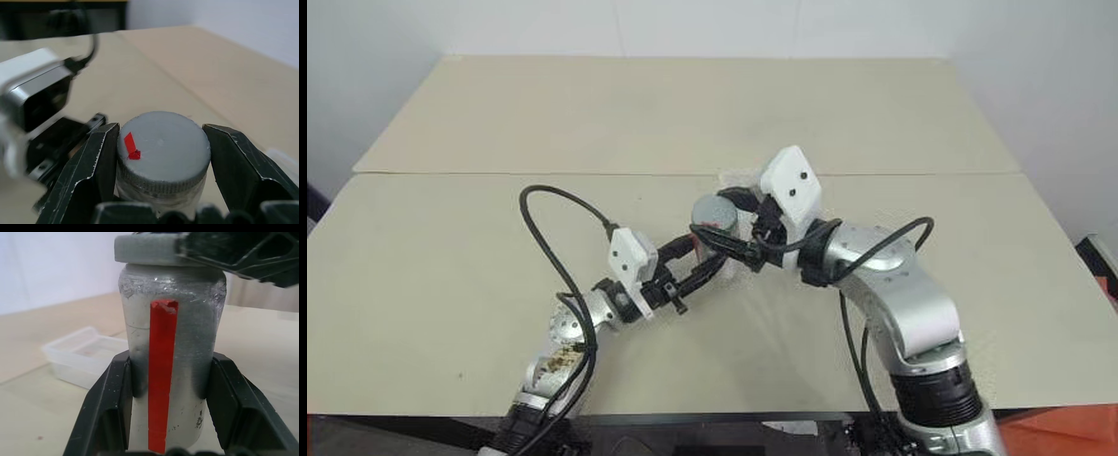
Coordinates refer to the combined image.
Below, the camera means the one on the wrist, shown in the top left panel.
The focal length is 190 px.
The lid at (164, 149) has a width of 4 cm.
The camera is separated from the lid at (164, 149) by 9 cm.
